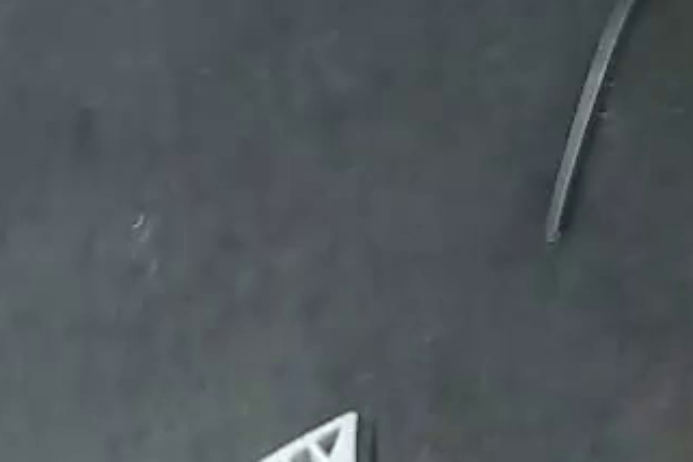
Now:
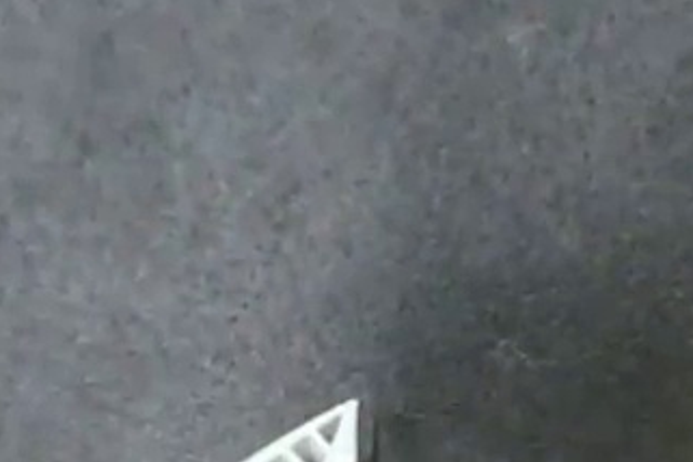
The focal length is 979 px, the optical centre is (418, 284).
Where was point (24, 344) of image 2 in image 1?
out of view
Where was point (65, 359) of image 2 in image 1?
out of view
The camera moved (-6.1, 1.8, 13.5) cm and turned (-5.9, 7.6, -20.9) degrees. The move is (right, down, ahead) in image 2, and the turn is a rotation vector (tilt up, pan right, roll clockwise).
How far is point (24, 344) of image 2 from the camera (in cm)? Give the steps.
Match in image 1: out of view, so can't triangulate
Estimated depth ≈ 12.7 cm
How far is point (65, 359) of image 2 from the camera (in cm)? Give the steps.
Match in image 1: out of view, so can't triangulate
Estimated depth ≈ 12.7 cm
